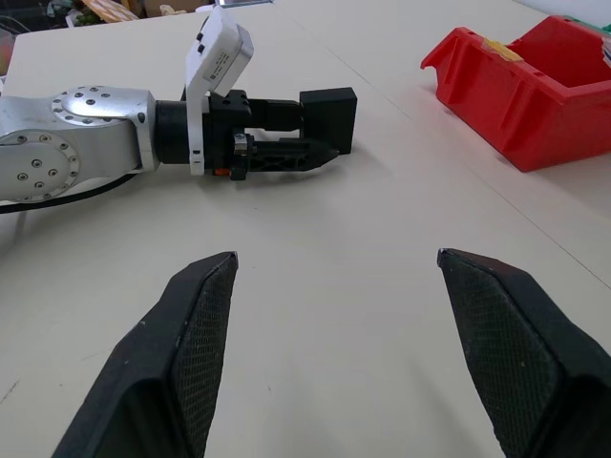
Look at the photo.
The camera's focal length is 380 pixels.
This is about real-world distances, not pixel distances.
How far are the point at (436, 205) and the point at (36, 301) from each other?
29.4 centimeters.

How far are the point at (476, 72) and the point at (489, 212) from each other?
14.0 centimeters.

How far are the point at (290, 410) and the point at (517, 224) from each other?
22.6 centimeters.

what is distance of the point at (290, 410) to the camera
19.0 centimeters.

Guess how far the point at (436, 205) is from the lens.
30.7 centimeters.

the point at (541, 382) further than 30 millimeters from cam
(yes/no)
Yes.

